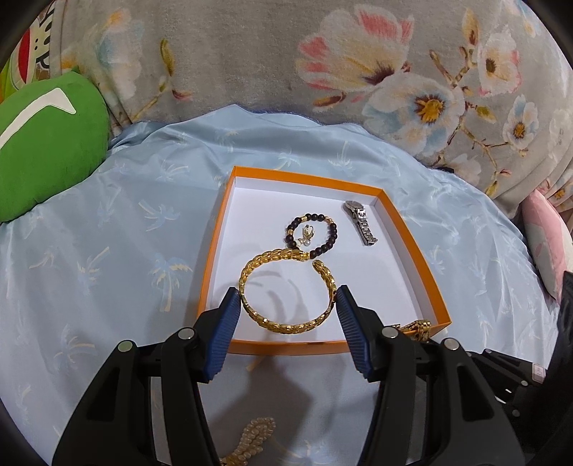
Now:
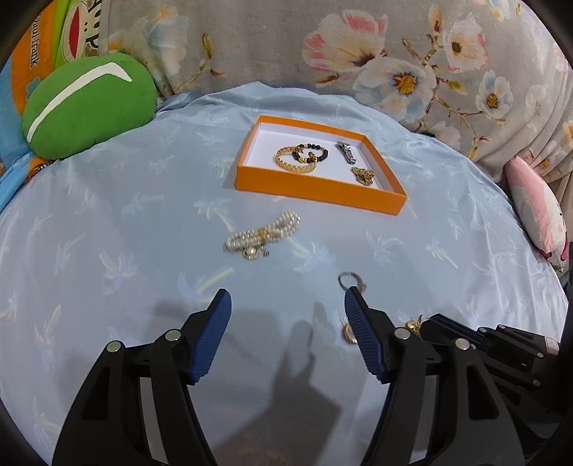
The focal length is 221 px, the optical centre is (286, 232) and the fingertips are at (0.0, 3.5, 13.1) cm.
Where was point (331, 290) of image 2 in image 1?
out of view
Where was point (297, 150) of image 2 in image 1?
[293, 228]
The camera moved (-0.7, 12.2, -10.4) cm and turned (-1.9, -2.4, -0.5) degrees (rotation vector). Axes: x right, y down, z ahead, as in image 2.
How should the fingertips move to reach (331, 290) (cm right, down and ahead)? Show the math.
Same point in image 1: out of view, so can't triangulate
Estimated depth: about 16.8 cm
Right of the camera = (x - centre x) * depth / focal length = (331 - 286) * 16.8 / 221 = 3.4 cm
Down from the camera = (y - centre y) * depth / focal length = (290 - 232) * 16.8 / 221 = 4.4 cm
Offset = (right, down, depth) - fingertips = (3.4, 4.4, 16.8) - (0.0, 3.5, 13.1) = (3.4, 0.9, 3.7) cm
Between the fingers? no
